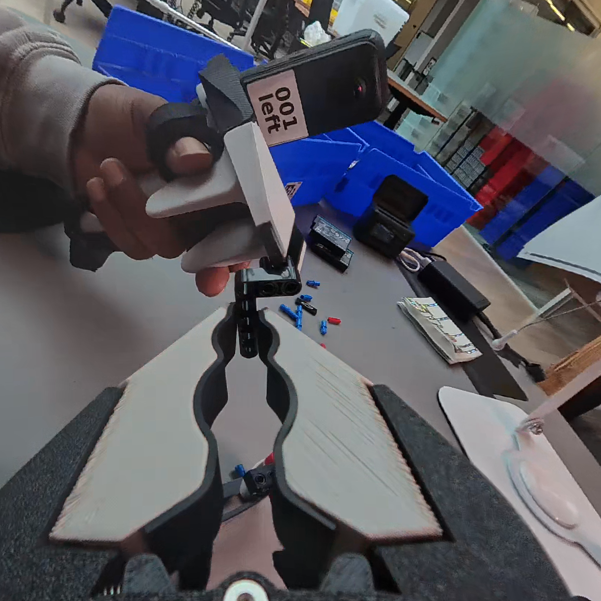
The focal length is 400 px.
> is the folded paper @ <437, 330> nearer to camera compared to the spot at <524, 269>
yes
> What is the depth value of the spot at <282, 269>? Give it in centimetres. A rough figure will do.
15 cm
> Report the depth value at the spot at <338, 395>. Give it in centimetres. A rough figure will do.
9 cm
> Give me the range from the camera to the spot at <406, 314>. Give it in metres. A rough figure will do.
0.52 m
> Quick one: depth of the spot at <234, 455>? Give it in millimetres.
230 mm
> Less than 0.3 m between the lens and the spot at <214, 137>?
yes
